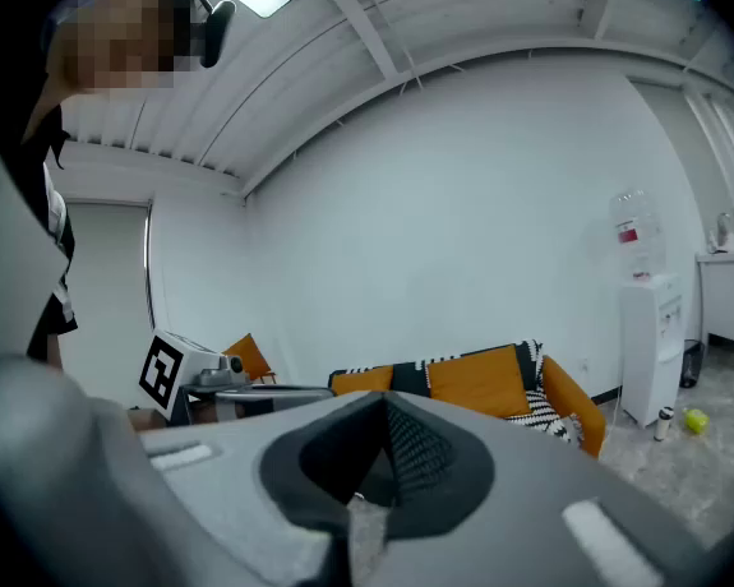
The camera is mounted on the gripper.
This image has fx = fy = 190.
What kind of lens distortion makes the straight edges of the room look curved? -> Wide-angle (fisheye) distortion
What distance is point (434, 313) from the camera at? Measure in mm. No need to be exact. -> 1142 mm
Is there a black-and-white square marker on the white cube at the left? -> Yes
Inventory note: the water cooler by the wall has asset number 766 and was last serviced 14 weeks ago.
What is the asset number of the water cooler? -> 766
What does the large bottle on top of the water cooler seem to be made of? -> Clear plastic
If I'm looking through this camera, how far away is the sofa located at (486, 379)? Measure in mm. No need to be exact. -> 839 mm
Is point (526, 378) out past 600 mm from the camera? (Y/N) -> Y
